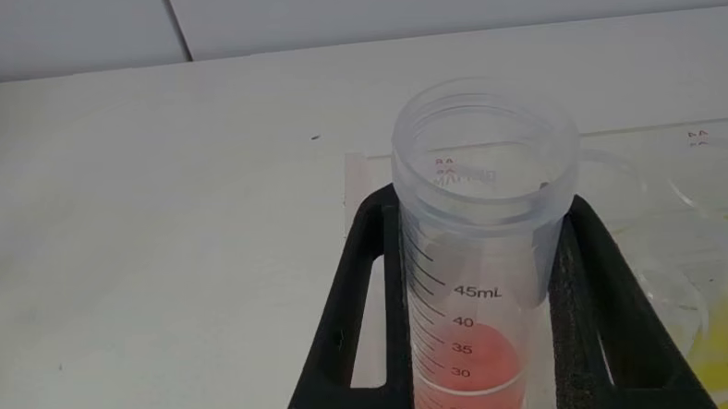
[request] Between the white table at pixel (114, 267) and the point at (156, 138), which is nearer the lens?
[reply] The white table at pixel (114, 267).
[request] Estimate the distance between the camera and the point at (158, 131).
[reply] About 320 millimeters.
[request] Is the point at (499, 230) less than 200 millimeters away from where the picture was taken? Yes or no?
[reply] Yes
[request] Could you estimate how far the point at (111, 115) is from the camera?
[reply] That's 333 millimeters.
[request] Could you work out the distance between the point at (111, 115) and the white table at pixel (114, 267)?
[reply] Estimated: 108 millimeters.
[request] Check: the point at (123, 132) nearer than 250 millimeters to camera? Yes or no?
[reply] No
